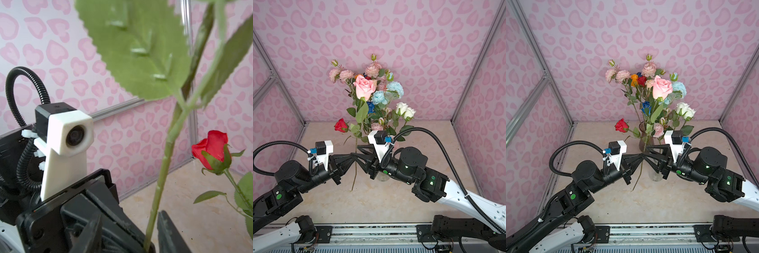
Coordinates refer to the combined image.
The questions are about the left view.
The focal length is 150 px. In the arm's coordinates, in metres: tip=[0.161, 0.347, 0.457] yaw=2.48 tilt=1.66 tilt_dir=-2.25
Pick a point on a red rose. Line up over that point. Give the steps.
Red rose: at (212, 147)
Where the gripper would land: (136, 251)
Gap right in the picture ~ 0.125 m
Gap up in the picture ~ 0.143 m
Picture right, in the arm's axes = (cos(yaw), sin(yaw)) = (cos(2.48), sin(2.48)) = (-0.789, 0.614)
Picture up, in the arm's axes = (-sin(yaw), cos(yaw)) = (-0.614, -0.789)
Move = gap right * picture right + gap up * picture up = 0.125 * (-0.789, 0.614) + 0.143 * (-0.614, -0.789) = (-0.186, -0.036) m
New position = tip + move = (0.161, 0.347) + (-0.186, -0.036) = (-0.025, 0.311) m
Length of the move = sqrt((-0.186)**2 + (-0.036)**2) = 0.189 m
Lined up to begin with (within 0.02 m)? 0.189 >= 0.02, so no
